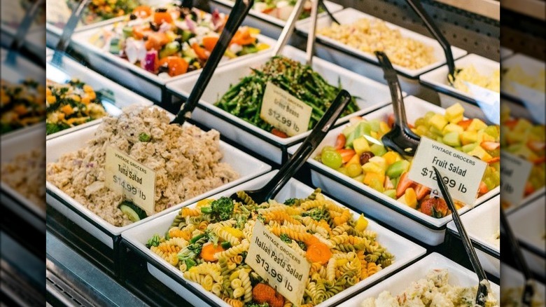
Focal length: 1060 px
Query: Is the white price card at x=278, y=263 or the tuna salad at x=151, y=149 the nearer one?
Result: The white price card
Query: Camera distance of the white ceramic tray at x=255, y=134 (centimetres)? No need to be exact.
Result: ~166 cm
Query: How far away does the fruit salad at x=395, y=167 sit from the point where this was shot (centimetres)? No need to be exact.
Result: ~153 cm
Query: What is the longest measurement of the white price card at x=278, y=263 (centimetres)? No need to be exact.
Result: ~10 cm
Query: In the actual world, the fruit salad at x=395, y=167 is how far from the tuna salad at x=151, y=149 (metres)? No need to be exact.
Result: ~0.35 m
